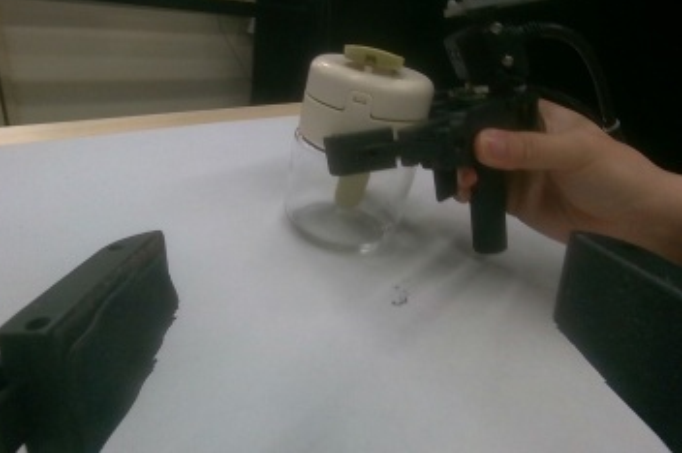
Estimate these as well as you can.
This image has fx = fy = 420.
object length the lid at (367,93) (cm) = 7.3
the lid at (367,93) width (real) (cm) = 4.8
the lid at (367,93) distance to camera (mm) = 230
